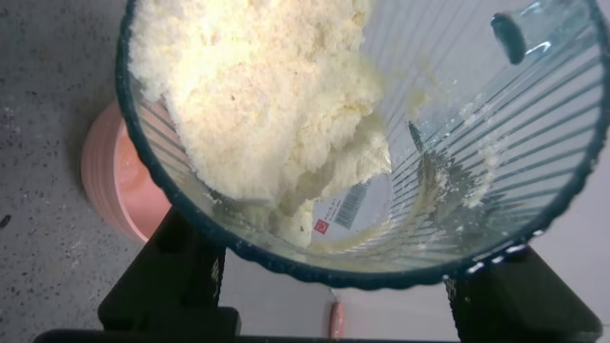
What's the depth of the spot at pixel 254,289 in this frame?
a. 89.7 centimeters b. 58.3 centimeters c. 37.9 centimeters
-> b.
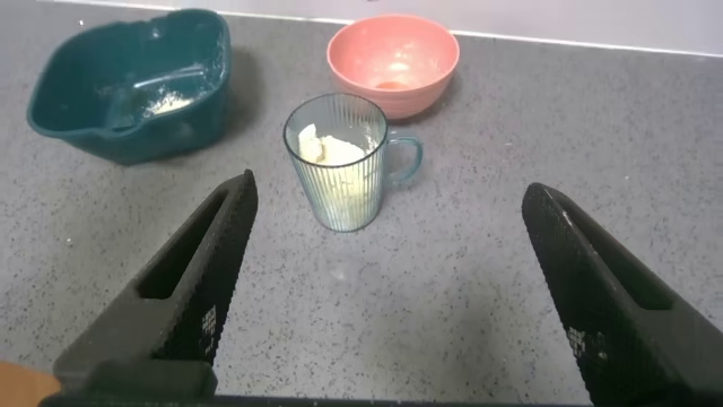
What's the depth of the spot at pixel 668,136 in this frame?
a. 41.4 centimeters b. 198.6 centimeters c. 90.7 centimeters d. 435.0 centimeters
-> a.
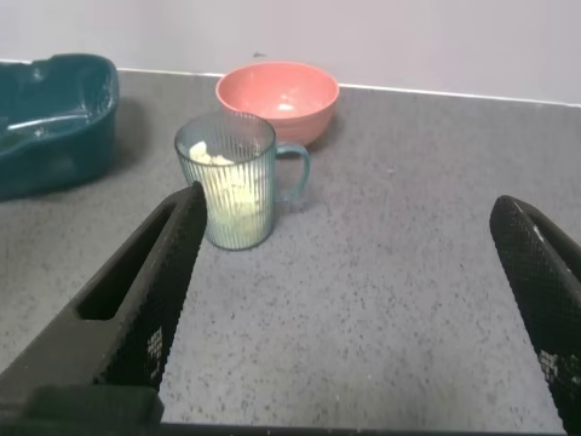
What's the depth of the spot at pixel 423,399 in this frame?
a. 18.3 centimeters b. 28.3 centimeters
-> b.
